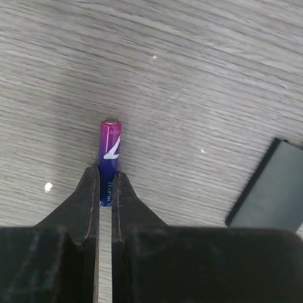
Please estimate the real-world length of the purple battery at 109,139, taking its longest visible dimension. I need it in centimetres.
4.4
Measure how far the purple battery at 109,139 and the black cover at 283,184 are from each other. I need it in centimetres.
9.5
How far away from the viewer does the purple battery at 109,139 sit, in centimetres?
13.8
